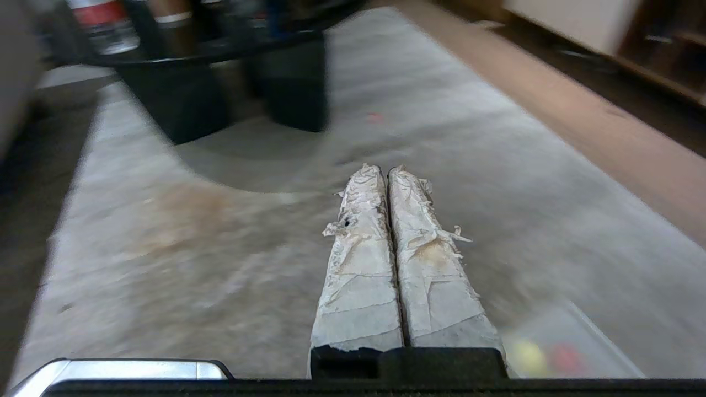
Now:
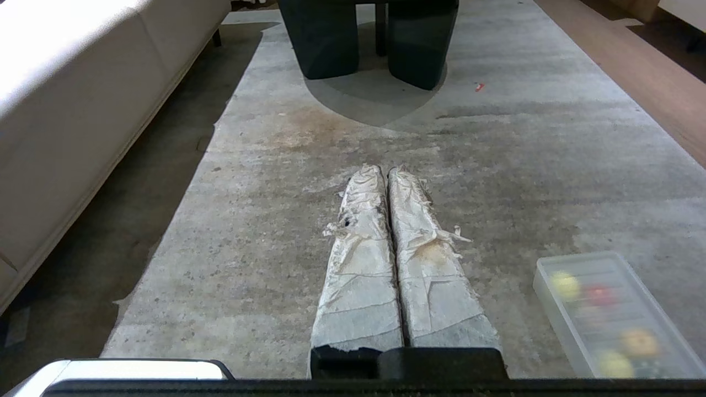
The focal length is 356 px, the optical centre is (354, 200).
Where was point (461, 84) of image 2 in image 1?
[352, 118]
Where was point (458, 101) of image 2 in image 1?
[354, 140]
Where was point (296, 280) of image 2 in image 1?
out of view
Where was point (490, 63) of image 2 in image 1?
[375, 87]
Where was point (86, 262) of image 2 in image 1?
out of view
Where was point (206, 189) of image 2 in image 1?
[52, 345]
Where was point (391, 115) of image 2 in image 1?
[284, 173]
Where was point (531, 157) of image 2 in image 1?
[447, 192]
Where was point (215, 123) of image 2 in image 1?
[56, 234]
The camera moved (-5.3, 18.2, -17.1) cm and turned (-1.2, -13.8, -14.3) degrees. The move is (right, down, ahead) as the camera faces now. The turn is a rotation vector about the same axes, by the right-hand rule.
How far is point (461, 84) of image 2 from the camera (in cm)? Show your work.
Match in image 1: (352, 118)
Lens distortion: small
Corrected for the turn = (352, 118) rotated by (1.2, 13.8, 14.3) degrees = (461, 120)
Parallax in y = 120 − 84 = 36 px
Pixels from centre = 120 − 200 = -80 px
Depth = (focal length × move down − pixels from centre × move ahead) / parallax = (356 × 18.2 − (-80) × (-17.1)) / 36 = (6479.2 − 1368) / 36 = 5111.2 / 36 = 142.0 cm
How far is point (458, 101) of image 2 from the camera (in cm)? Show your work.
Match in image 1: (354, 140)
Lens distortion: small
Corrected for the turn = (354, 140) rotated by (1.2, 13.8, 14.3) degrees = (457, 143)
Parallax in y = 143 − 101 = 42 px
Pixels from centre = 143 − 200 = -57 px
Depth = (focal length × move down − pixels from centre × move ahead) / parallax = (356 × 18.2 − (-57) × (-17.1)) / 42 = (6479.2 − 974.7) / 42 = 5504.5 / 42 = 131.1 cm
